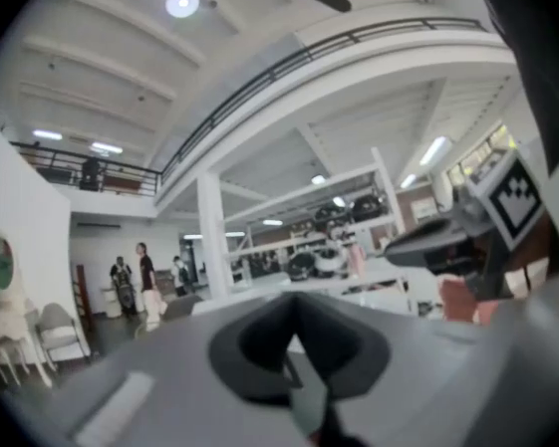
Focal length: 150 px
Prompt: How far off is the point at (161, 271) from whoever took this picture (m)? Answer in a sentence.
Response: It's roughly 3.78 metres from the lens.

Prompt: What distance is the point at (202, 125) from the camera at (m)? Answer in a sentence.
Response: I'd estimate 2.47 metres.

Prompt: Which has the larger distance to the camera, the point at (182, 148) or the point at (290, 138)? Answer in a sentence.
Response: It's the point at (182, 148).

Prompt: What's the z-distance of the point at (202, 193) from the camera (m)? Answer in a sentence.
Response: It's about 1.94 metres away.

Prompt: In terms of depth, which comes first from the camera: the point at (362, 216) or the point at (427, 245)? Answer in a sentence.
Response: That's the point at (427, 245).

